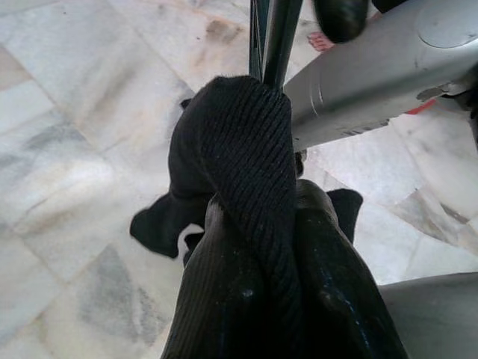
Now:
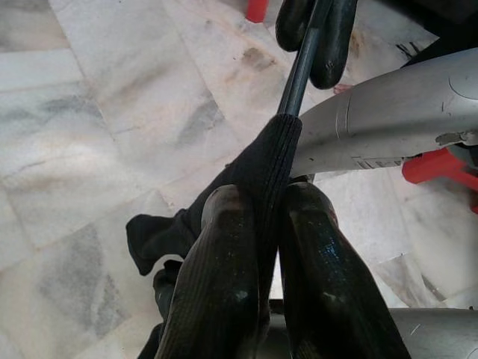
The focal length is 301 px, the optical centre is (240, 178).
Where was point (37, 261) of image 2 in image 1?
[71, 293]
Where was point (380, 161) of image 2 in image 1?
[366, 126]
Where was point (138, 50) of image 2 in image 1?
[100, 59]
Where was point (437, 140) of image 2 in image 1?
[418, 97]
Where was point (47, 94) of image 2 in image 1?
[25, 132]
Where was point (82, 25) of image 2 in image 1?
[36, 50]
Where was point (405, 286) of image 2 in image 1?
[426, 219]
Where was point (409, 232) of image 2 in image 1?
[419, 164]
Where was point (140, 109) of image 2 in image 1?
[121, 120]
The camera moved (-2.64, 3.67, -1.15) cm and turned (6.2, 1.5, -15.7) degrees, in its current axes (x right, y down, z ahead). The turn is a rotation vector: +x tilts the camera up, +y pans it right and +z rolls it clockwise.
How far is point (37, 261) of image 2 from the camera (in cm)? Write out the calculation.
Match in image 1: (71, 293)
Lens distortion: small
Without the rotation = (71, 293) rotated by (-6.2, -1.5, 15.7) degrees = (22, 279)
Shift in y = 279 - 261 = 18 px
Pixels from centre = 279 - 178 = 101 px
Depth = (focal length · move down - pixels from centre · move ahead) / shift = (301 · 3.67 - 101 · (-1.15)) / 18 = (1104.67 - (-116.15)) / 18 = 1220.82 / 18 = 67.8 cm
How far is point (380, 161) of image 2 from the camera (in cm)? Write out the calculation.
Match in image 1: (366, 126)
Lens distortion: small
Without the rotation = (366, 126) rotated by (-6.2, -1.5, 15.7) degrees = (361, 193)
Shift in y = 193 - 161 = 32 px
Pixels from centre = 193 - 178 = 15 px
Depth = (focal length · move down - pixels from centre · move ahead) / shift = (301 · 3.67 - 15 · (-1.15)) / 32 = (1104.67 - (-17.25)) / 32 = 1121.92 / 32 = 35.1 cm
